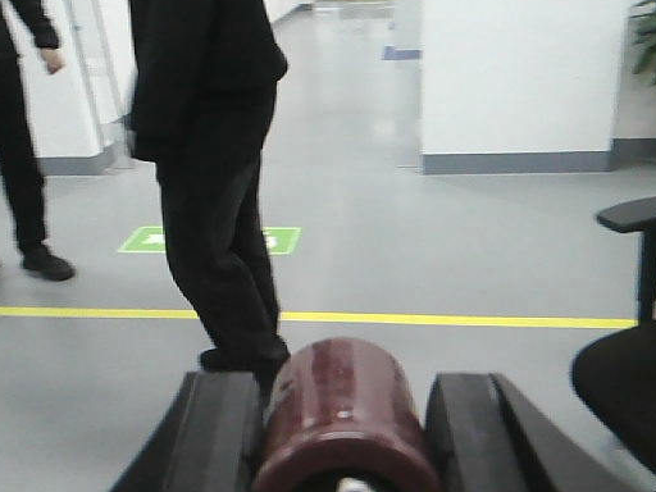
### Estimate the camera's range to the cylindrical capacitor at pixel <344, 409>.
About 0.10 metres.

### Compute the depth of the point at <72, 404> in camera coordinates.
About 1.78 metres.

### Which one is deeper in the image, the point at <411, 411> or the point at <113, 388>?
The point at <113, 388>.

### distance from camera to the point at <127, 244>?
About 2.75 metres.

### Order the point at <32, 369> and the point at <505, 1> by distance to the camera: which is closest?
The point at <32, 369>.

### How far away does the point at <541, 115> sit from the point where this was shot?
About 2.97 metres.

